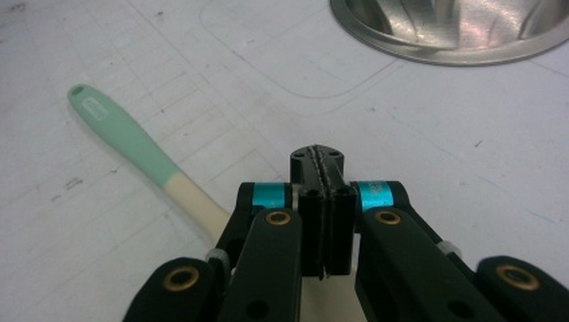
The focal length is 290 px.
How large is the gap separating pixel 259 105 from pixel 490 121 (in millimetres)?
105

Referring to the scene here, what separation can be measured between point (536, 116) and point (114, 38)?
0.256 m

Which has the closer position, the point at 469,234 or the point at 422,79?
the point at 469,234

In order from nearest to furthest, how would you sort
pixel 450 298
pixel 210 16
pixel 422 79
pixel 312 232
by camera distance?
pixel 450 298 → pixel 312 232 → pixel 422 79 → pixel 210 16

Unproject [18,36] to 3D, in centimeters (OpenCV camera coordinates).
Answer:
(-21.4, -10.0, 23.4)

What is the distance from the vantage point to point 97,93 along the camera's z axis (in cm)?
16.8

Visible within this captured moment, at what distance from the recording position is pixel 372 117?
13.5 centimetres

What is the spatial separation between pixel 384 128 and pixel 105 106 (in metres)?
0.147

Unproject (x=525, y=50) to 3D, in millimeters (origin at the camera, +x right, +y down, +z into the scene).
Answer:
(117, -53, 140)

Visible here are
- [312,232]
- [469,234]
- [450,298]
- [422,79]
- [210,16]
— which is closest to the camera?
[450,298]

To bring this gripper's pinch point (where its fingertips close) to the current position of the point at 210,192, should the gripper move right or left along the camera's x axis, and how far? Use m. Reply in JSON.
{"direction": "left", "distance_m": 0.041}

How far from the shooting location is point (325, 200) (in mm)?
74

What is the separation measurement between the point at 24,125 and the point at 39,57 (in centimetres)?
7.4

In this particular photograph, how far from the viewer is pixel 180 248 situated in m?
0.113

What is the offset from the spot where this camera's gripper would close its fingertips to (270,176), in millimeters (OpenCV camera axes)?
(-15, 0, 13)

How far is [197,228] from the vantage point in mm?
117

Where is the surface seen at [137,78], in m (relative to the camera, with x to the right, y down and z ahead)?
(-0.090, -0.051, 0.179)

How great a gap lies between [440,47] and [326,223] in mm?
126

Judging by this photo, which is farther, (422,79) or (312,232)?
(422,79)

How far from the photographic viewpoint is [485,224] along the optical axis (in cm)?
10.1

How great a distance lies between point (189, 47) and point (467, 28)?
0.162m

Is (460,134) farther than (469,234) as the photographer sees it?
Yes

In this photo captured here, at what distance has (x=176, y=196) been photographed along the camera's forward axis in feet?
0.414

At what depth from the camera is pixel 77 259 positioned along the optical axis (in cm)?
11.7

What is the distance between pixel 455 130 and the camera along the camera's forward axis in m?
0.125

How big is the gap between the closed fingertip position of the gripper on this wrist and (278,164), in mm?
20

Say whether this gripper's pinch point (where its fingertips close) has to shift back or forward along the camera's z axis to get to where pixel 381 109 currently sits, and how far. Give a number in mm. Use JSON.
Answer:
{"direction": "forward", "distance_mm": 25}
